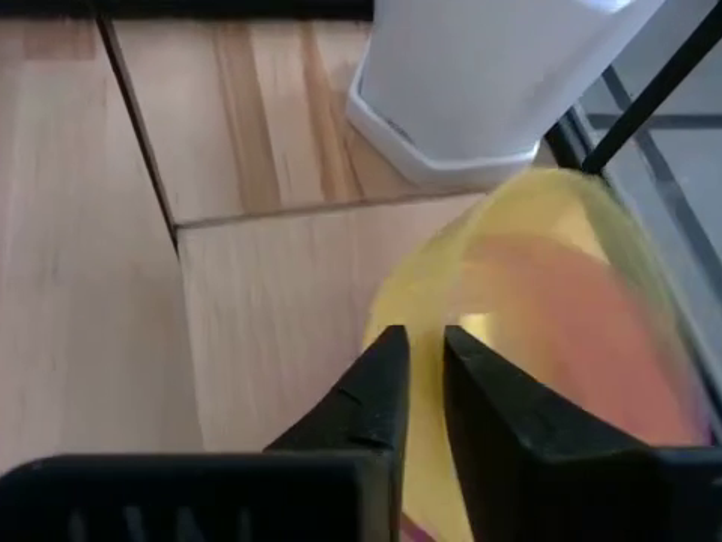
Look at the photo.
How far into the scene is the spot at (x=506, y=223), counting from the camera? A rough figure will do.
154 millimetres

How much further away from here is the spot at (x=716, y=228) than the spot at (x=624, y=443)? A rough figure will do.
1384 millimetres

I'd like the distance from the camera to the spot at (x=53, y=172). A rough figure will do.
248 millimetres

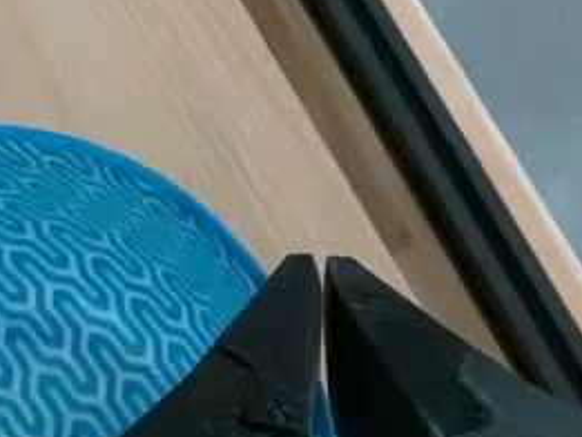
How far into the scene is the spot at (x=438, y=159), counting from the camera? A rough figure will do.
227 millimetres

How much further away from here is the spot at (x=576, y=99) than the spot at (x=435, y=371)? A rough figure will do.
1116 millimetres

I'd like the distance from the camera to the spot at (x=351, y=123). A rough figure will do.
237 millimetres

